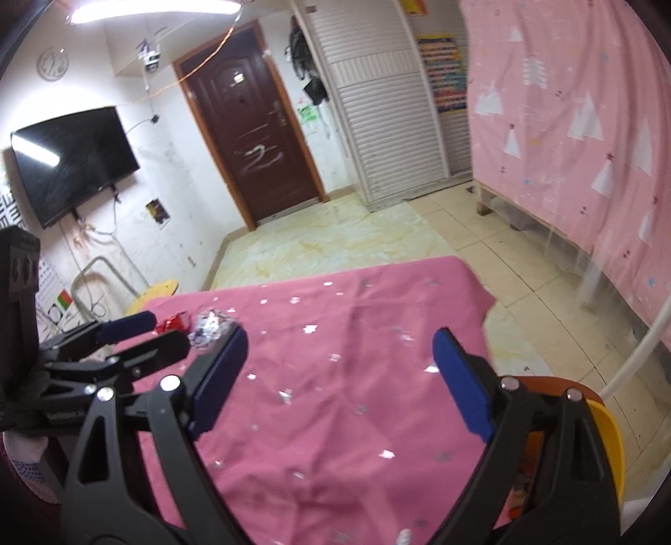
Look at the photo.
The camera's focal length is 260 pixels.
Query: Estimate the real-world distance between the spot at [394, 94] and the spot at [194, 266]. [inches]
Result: 79.8 inches
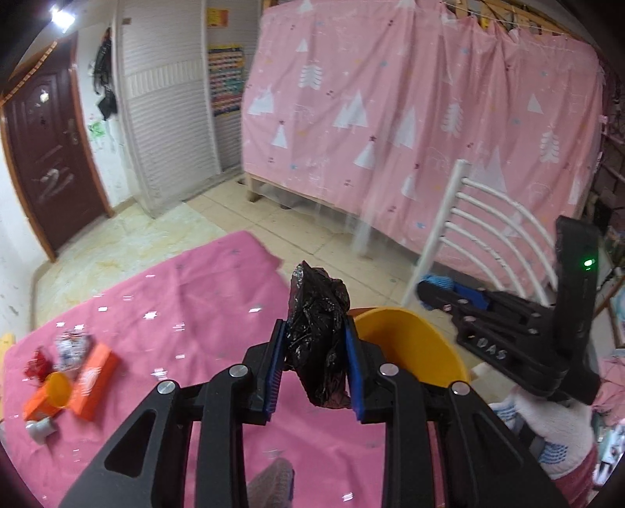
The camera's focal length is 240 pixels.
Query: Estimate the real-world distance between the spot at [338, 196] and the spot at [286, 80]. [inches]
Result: 30.9 inches
